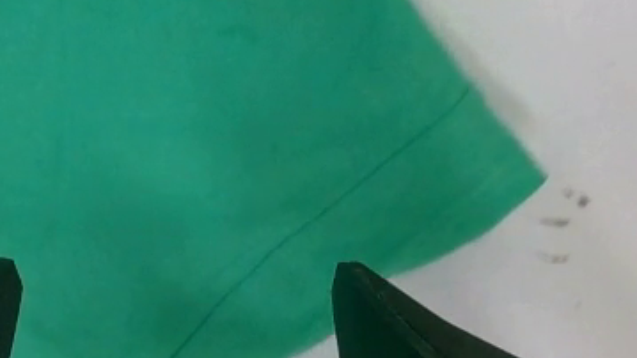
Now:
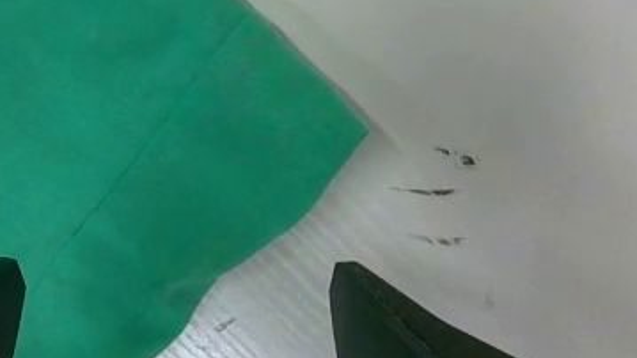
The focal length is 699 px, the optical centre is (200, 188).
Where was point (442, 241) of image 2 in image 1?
[553, 260]
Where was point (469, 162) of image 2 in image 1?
[585, 200]
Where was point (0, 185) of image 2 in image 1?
[232, 188]
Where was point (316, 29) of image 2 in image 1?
[496, 96]
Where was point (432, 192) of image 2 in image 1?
[553, 222]
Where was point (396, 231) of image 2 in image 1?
[523, 249]
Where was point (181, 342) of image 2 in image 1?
hidden
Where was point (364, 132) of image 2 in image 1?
[538, 177]
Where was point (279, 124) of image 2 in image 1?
[469, 164]
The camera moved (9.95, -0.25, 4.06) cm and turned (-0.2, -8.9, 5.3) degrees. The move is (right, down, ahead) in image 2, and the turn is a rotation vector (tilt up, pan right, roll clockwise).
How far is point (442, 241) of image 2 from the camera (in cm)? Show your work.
Same point in image 1: (553, 260)
Lens distortion: small
Without the rotation = (553, 260) rotated by (0.2, 8.9, -5.3) degrees = (708, 223)
Parallax in x = 708 - 442 = 266 px
Pixels from centre = 708 - 200 = 508 px
Depth = (focal length * move right - pixels from centre * move ahead) / parallax = (699 * 9.95 - 508 * 4.06) / 266 = (6955.05 - 2062.48) / 266 = 4892.57 / 266 = 18.4 cm
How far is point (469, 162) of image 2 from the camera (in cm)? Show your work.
Same point in image 1: (585, 200)
Lens distortion: small
Without the rotation = (585, 200) rotated by (0.2, 8.9, -5.3) degrees = (740, 154)
Parallax in x = 740 - 469 = 271 px
Pixels from centre = 740 - 200 = 540 px
Depth = (focal length * move right - pixels from centre * move ahead) / parallax = (699 * 9.95 - 540 * 4.06) / 271 = (6955.05 - 2192.4) / 271 = 4762.65 / 271 = 17.6 cm
